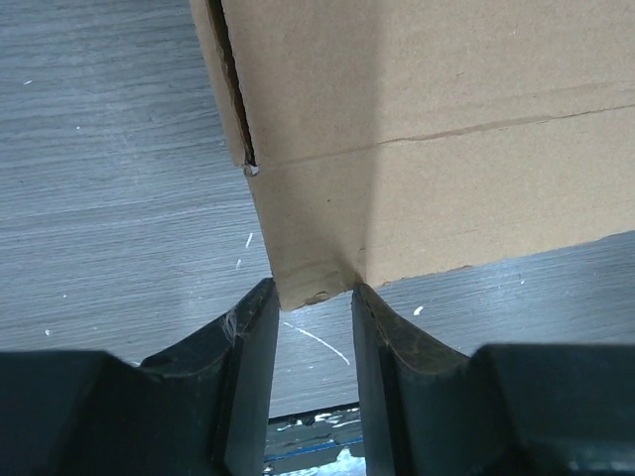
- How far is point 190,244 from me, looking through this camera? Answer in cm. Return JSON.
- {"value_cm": 20.8}
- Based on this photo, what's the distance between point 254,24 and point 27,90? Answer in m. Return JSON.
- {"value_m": 0.110}
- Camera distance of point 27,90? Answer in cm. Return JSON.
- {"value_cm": 14.9}
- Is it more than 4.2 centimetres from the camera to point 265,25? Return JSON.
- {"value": true}
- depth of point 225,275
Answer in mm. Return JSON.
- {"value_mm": 226}
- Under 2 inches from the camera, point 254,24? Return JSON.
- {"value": false}
